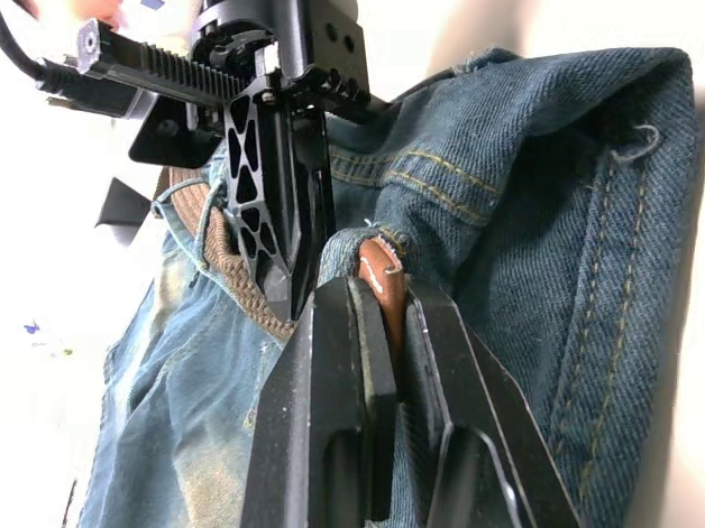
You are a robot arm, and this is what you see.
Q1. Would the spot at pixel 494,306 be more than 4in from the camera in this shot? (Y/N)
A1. Y

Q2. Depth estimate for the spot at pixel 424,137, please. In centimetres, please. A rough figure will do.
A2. approx. 13cm

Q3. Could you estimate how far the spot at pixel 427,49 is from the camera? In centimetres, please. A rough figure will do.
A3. approx. 24cm

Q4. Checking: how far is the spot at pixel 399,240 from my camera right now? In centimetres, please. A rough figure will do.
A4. approx. 11cm

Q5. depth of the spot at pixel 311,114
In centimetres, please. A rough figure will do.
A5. approx. 15cm

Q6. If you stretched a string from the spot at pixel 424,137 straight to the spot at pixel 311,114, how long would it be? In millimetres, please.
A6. approx. 39mm

